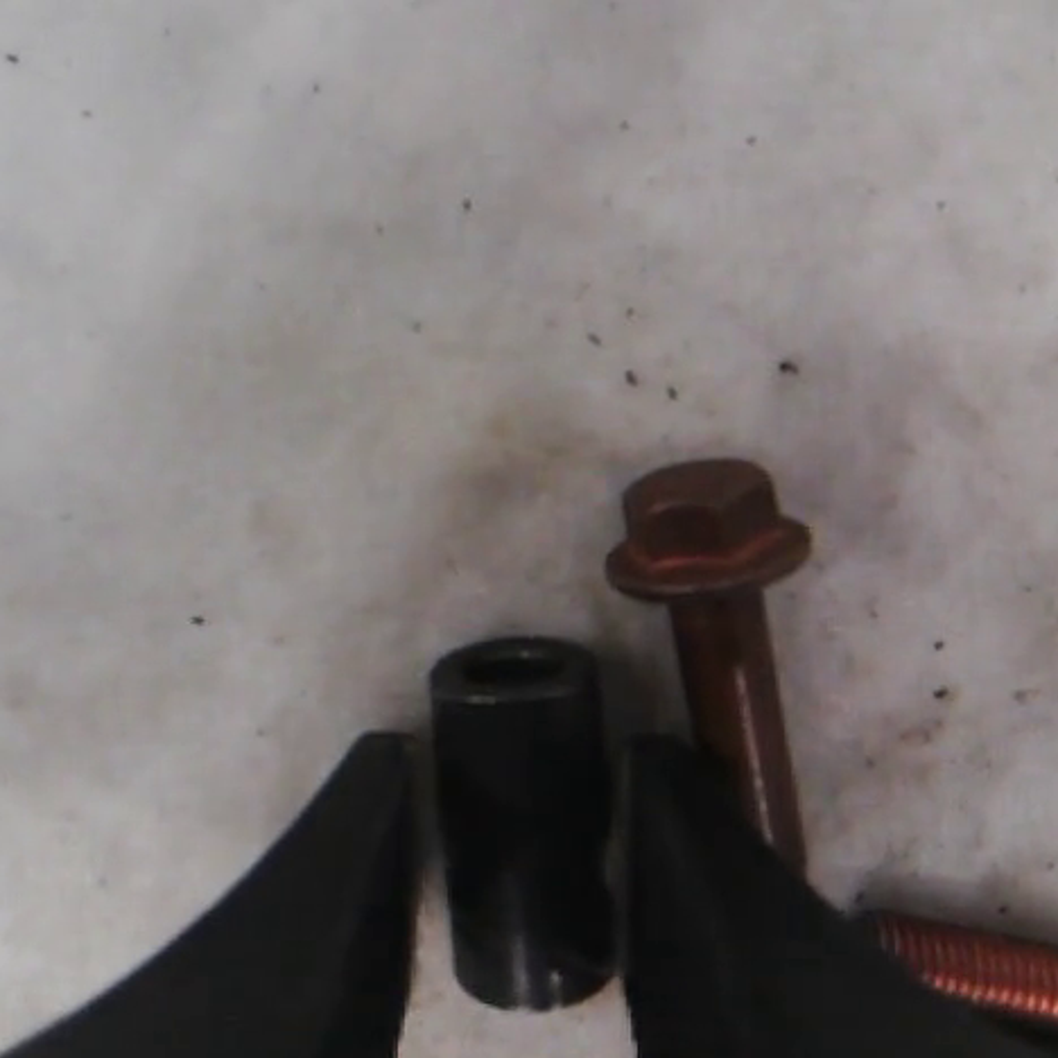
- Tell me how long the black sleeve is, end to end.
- About 0.037m.
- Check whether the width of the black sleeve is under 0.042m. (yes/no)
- Yes.
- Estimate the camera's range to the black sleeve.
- About 0.109m.
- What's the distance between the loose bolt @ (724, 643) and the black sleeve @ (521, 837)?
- About 0.028m.
